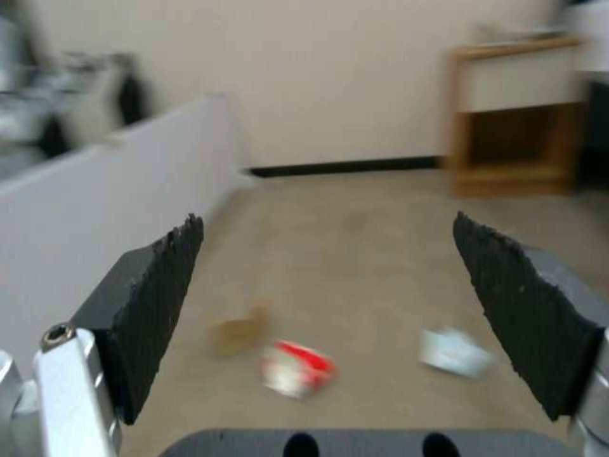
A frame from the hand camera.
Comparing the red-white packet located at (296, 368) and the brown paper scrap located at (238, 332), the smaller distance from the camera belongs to the red-white packet.
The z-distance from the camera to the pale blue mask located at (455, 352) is 72.4 centimetres.
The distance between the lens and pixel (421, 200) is 134.7 centimetres.
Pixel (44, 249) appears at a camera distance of 76.0 centimetres.
